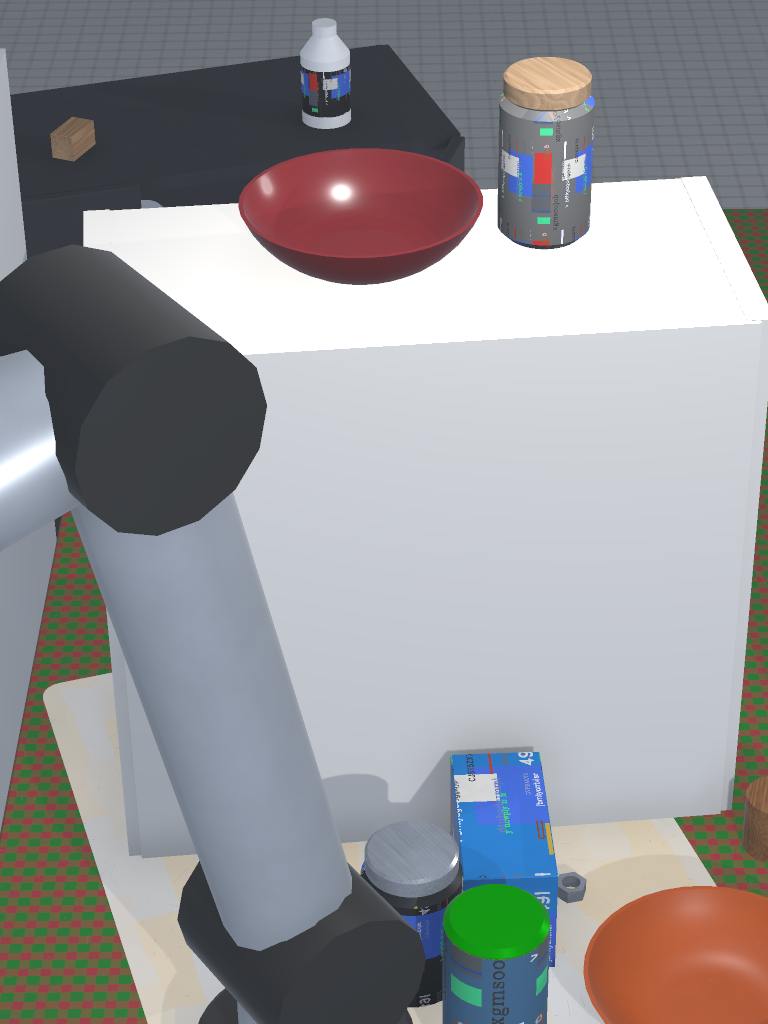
How far does the camera sit from the bowl @ (361, 213)?

Around 165 cm.

Estimate the real-world distance between the jar @ (545, 152) and point (360, 1014).

Around 56 cm.

In this photo, does the jar @ (545, 152) lie less than 69 cm from the point the shot was taken from? Yes or no?

No.

I want to know how far the nut @ (571, 882) is from the camera.

Around 169 cm.

Give me the depth of point (360, 1014).

Around 146 cm.

What's the camera depth reading for point (333, 934)?

Around 141 cm.

What's the z-distance of point (618, 936) from the camera?

Around 161 cm.

